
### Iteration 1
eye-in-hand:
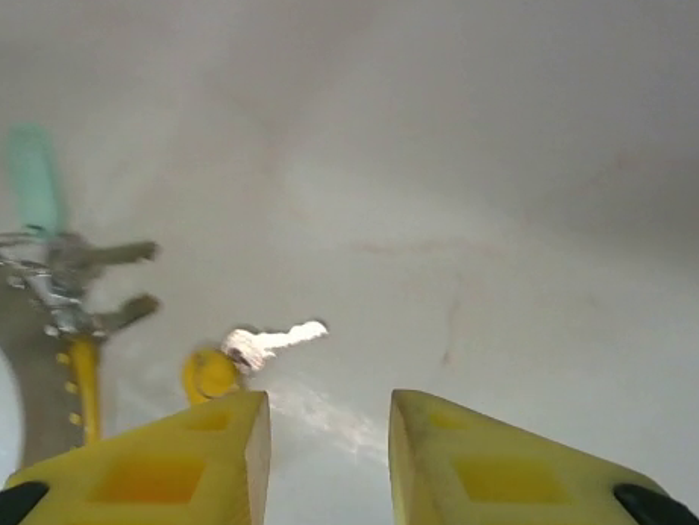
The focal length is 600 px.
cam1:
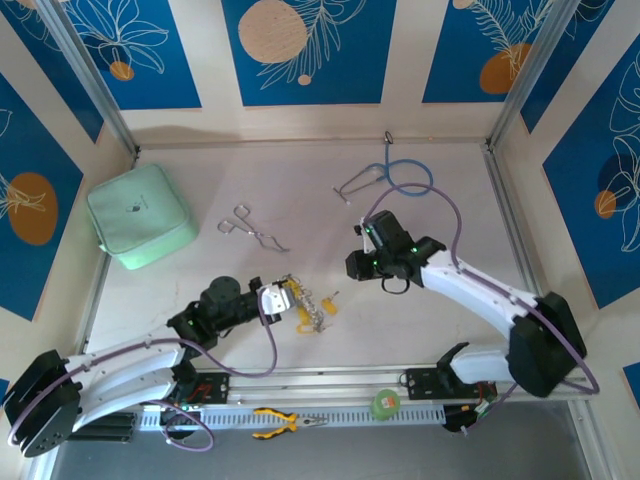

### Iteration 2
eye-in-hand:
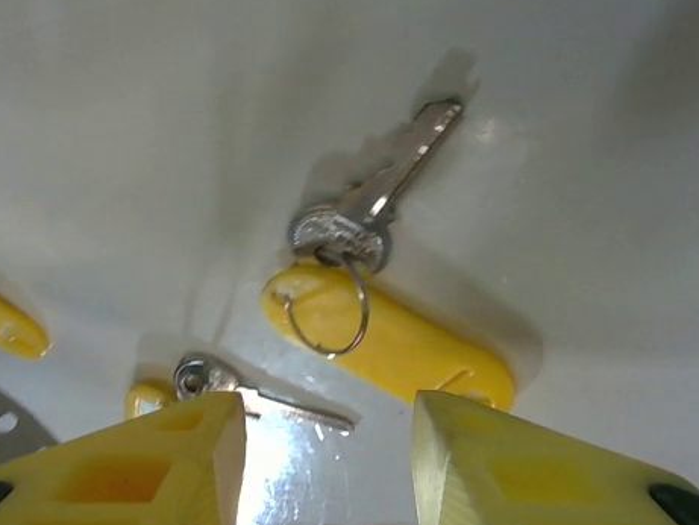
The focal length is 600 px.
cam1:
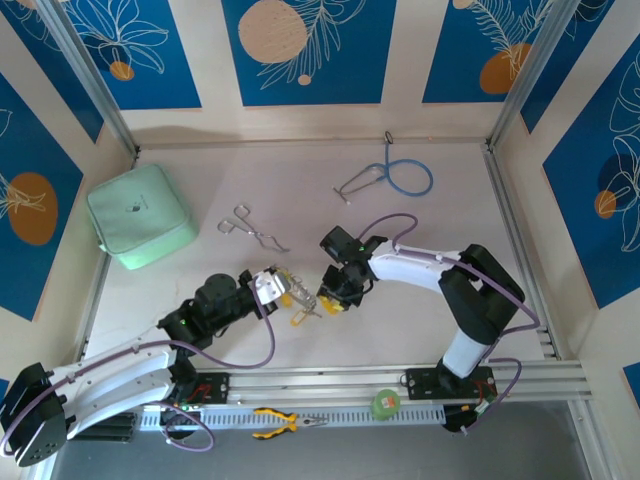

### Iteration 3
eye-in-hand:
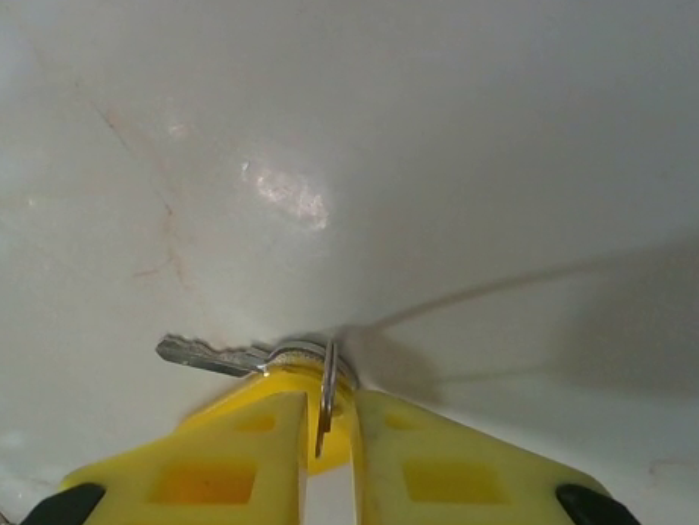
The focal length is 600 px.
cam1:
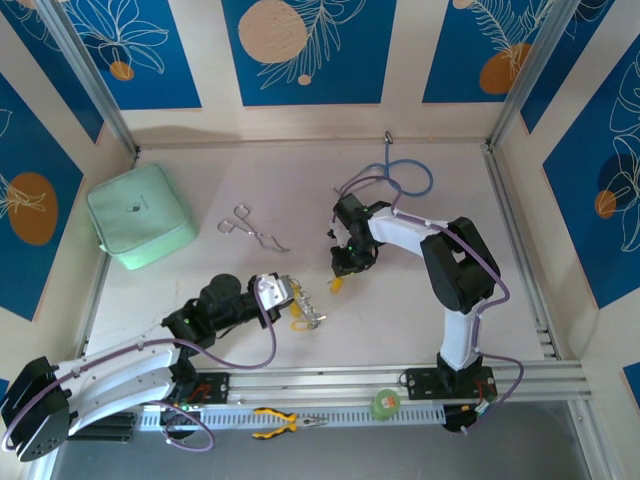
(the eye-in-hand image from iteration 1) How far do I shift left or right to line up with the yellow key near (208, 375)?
Left: 43 millimetres.
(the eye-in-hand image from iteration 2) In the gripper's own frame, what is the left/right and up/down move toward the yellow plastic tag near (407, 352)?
Right: 13 millimetres and up: 4 millimetres.
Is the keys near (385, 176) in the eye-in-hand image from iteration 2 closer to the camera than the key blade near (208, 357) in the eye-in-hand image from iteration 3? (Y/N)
Y.
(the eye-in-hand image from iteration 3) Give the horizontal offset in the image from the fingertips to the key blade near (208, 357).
Left: 23 millimetres.
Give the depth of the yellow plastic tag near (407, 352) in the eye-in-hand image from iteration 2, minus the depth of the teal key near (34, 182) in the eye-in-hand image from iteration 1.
-137 millimetres.
